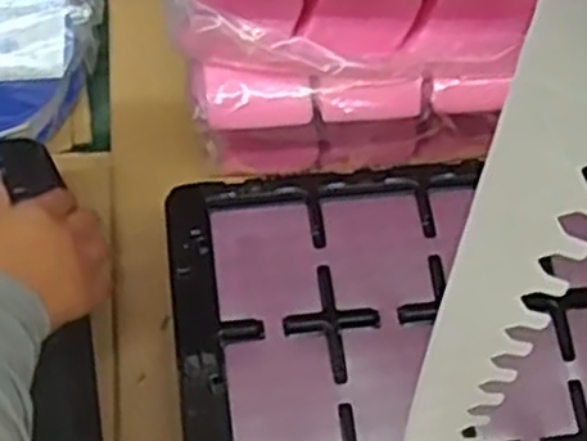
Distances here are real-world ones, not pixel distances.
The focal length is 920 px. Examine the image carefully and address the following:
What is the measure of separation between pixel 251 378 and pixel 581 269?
0.253m

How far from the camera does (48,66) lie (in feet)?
2.511

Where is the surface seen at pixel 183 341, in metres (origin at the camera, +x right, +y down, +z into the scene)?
(-0.076, 0.083, 0.632)

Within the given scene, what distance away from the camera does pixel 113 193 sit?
0.756m

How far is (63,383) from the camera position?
67.7cm

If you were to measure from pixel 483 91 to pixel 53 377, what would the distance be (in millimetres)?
376

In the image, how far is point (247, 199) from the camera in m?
0.680

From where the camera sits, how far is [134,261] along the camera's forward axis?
2.384 feet

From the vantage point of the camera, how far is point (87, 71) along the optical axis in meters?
0.799

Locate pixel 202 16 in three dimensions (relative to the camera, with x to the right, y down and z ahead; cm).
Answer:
(-5.9, -13.2, 62.3)

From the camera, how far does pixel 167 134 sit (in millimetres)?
768

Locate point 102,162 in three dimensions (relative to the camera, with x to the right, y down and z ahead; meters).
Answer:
(-0.156, -0.046, 0.767)

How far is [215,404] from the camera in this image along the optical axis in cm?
61.1

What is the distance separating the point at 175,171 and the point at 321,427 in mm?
258

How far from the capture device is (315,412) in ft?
2.011
